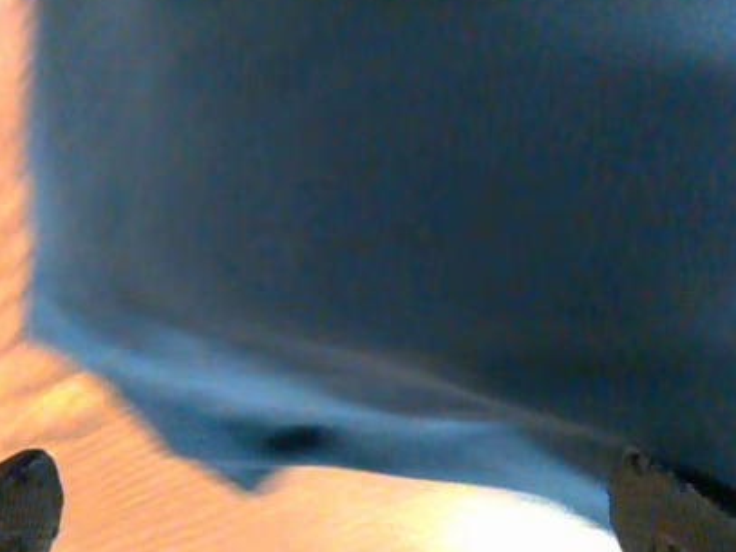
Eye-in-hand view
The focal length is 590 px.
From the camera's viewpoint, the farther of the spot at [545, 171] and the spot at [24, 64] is the spot at [24, 64].
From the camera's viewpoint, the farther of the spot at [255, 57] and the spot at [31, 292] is the spot at [31, 292].
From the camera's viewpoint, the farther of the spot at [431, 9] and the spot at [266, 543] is the spot at [266, 543].
